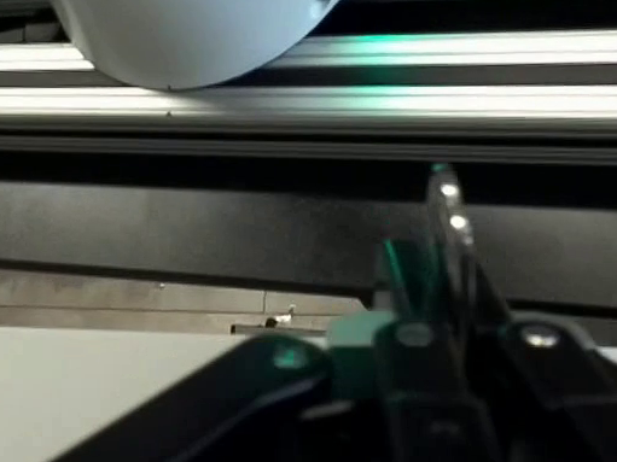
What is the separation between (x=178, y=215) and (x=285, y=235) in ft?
0.169

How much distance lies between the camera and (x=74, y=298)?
1417 mm

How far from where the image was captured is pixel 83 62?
1.243 feet

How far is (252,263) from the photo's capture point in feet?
1.196

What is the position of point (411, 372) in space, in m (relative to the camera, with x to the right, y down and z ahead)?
(0.014, 0.019, 0.120)

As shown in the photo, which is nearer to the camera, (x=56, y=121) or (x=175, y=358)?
(x=175, y=358)

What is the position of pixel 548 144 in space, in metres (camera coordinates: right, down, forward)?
(0.087, -0.032, 0.328)

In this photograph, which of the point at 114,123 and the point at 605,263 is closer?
the point at 605,263

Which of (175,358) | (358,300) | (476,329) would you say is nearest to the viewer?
(476,329)

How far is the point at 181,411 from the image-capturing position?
0.108m

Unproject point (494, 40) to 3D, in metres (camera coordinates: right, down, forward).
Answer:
(0.068, -0.070, 0.328)

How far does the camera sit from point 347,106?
334 mm

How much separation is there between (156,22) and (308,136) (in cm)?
7.5

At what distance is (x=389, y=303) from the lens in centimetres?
15.1

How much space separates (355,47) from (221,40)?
0.052 m

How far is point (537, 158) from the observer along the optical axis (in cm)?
33.8

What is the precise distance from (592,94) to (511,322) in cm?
19.7

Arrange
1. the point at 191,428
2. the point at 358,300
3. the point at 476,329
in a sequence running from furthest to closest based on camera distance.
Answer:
the point at 358,300, the point at 476,329, the point at 191,428

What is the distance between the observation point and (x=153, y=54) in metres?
0.340

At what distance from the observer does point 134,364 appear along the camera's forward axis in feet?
1.042

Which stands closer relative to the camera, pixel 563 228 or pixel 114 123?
pixel 563 228

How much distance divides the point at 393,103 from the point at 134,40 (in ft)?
0.333

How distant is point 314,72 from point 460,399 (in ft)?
0.829
